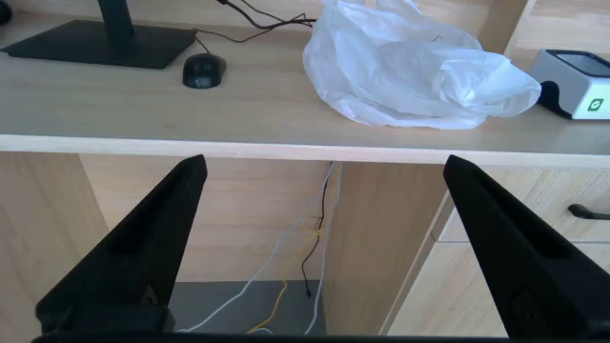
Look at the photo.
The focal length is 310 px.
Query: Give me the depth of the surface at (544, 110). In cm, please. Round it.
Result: About 46 cm.
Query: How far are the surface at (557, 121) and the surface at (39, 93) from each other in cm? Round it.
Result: Best guess: 67 cm.
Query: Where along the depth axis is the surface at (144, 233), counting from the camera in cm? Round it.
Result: Maybe 9 cm.
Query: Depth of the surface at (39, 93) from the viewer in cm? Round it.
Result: Depth: 36 cm.
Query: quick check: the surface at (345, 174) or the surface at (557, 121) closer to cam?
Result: The surface at (557, 121) is closer.
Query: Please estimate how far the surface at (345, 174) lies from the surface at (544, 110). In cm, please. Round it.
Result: Somewhere around 46 cm.
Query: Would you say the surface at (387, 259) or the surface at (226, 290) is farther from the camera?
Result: The surface at (226, 290) is the farther one.
